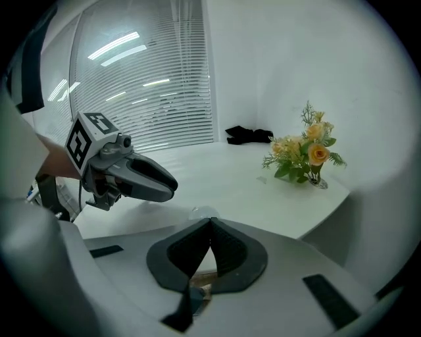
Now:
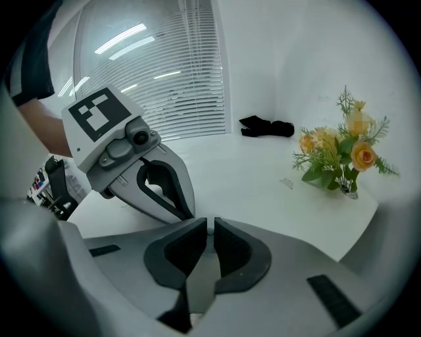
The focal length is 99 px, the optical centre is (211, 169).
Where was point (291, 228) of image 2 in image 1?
[264, 211]
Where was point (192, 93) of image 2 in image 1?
[182, 102]
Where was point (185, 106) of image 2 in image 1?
[175, 115]
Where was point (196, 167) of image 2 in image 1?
[189, 171]
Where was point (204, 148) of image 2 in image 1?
[195, 155]
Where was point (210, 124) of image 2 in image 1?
[198, 133]
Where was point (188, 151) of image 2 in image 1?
[180, 157]
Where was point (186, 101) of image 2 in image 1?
[176, 109]
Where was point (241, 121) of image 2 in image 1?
[226, 131]
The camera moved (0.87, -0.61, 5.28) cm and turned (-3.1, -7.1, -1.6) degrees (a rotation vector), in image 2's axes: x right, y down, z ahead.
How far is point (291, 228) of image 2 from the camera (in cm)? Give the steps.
In image 1: (264, 211)
Lens distortion: too large to triangulate
Depth ≈ 9.9 cm
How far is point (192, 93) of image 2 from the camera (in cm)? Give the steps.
In image 1: (182, 102)
Lens distortion: too large to triangulate
Depth ≈ 44.2 cm
